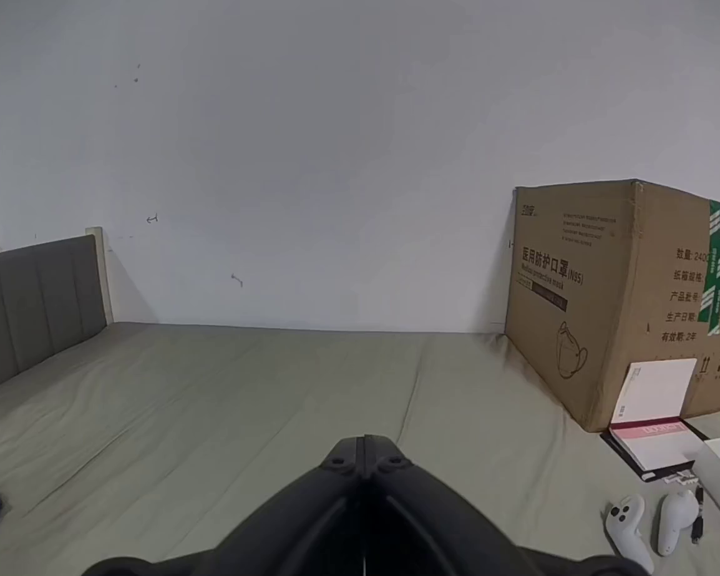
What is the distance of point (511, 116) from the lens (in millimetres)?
998

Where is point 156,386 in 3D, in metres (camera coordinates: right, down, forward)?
(-0.485, 0.232, 0.733)

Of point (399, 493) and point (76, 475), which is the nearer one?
point (399, 493)

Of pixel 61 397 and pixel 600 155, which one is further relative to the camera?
pixel 600 155

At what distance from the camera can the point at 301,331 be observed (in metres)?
1.154

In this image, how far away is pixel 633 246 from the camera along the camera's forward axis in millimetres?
496

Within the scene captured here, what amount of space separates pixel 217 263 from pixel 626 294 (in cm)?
115.8

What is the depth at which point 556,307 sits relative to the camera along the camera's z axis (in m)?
0.782

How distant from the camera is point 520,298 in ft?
3.365

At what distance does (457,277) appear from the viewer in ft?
3.723

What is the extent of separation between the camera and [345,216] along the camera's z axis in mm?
1104

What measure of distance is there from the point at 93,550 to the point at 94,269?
3.642 feet

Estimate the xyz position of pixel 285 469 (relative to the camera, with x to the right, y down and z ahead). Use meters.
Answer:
(-0.119, 0.288, 0.508)

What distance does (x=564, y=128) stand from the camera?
3.255 feet

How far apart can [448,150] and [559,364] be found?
70.9 cm

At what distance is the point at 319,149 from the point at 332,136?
5.8cm

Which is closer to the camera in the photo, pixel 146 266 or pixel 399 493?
pixel 399 493

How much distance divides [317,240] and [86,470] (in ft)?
2.938

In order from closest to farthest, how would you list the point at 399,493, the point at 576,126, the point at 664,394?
the point at 399,493 → the point at 664,394 → the point at 576,126

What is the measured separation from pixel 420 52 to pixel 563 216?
68.4cm

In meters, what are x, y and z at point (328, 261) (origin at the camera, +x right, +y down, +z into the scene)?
(-0.102, -0.087, 1.138)

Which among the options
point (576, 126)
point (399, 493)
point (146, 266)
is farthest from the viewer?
point (146, 266)

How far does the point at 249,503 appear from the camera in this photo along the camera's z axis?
428 millimetres
